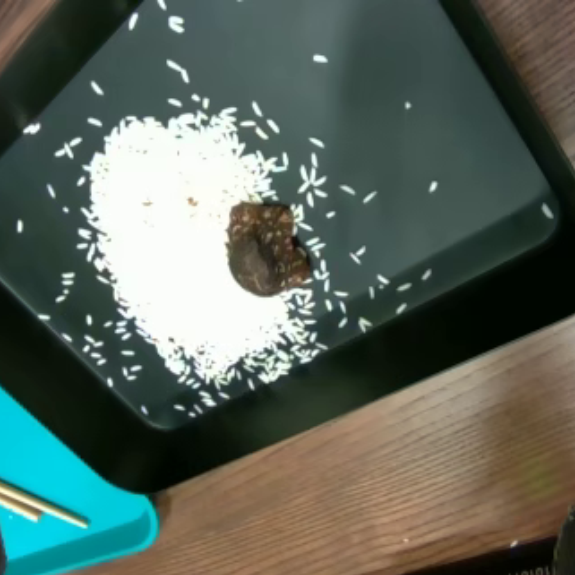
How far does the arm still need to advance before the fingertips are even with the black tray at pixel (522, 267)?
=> About 155 mm.
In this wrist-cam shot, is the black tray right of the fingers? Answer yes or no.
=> Yes.
